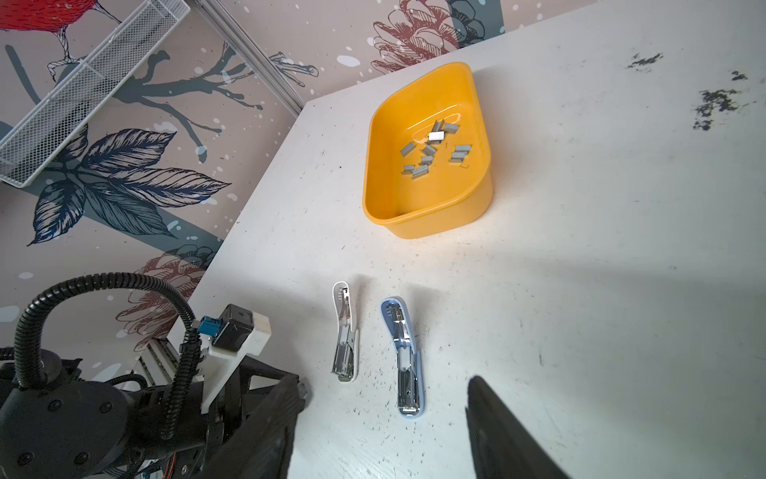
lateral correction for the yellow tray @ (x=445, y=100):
Right: 0.11 m.
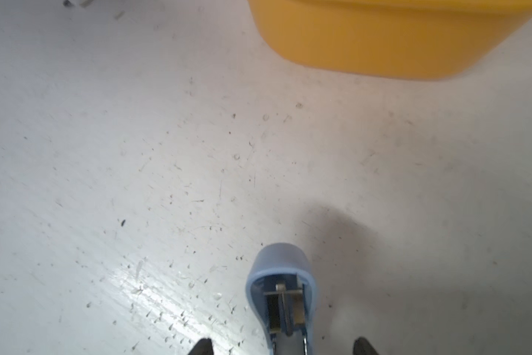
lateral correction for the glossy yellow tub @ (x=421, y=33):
Right: 0.06 m.
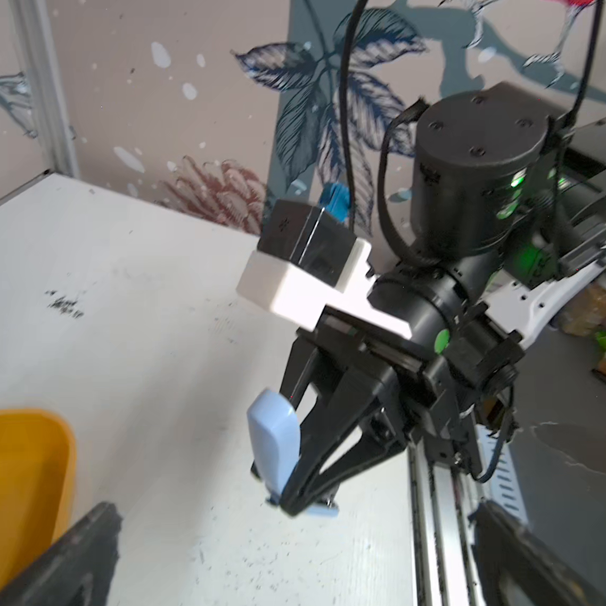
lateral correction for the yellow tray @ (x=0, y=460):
Left: 0.28 m.
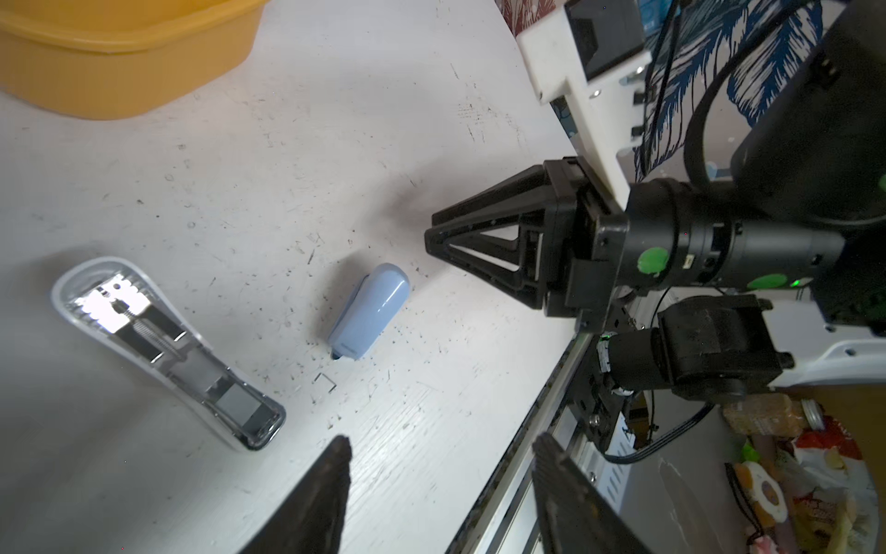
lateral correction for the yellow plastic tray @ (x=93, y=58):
Left: 0.15 m.
